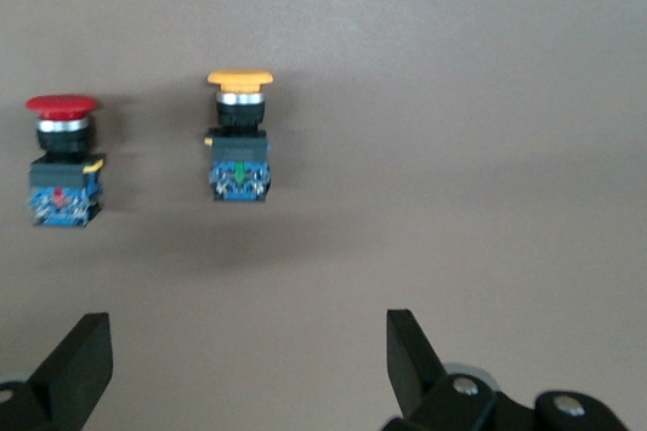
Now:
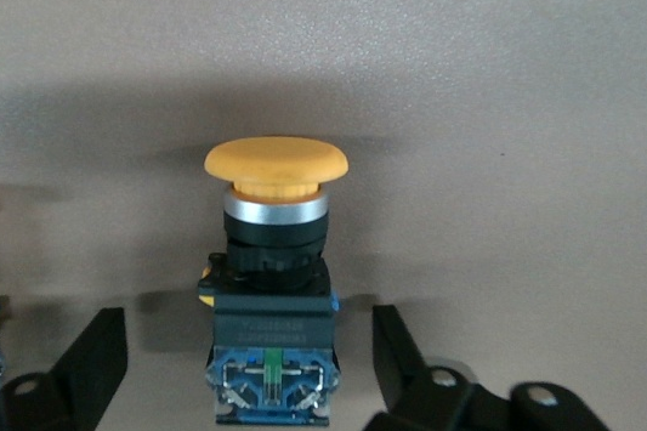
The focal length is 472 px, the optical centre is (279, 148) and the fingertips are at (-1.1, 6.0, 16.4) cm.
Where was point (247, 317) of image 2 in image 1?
[227, 148]
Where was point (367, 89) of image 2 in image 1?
[283, 47]
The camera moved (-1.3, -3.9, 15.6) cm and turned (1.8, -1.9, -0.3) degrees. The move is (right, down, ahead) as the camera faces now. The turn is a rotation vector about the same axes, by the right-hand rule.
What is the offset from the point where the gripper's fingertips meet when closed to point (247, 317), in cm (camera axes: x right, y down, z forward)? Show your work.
Match in image 1: (227, 148)
Lens distortion: small
Corrected for the turn = (227, 148) rotated by (-1.8, 1.9, 0.3) degrees = (243, 163)
Parallax in y = 163 - 317 = -154 px
Pixels from centre = 163 - 148 = 15 px
Depth = (focal length * move down - pixels from centre * move ahead) / parallax = (472 * (-3.9) - 15 * 15.6) / (-154) = (-1840.8 - 234) / (-154) = -2074.8 / (-154) = 13.5 cm
Right of the camera = (x - centre x) * depth / focal length = (247 - 279) * 13.5 / 472 = -0.9 cm
Down from the camera = (y - centre y) * depth / focal length = (317 - 148) * 13.5 / 472 = 4.8 cm
Offset = (right, down, depth) - fingertips = (-0.9, 4.8, 13.5) - (-1.1, 6.0, 16.4) = (0.2, -1.2, -2.9) cm
Would closing now pinch that exact spot? maybe
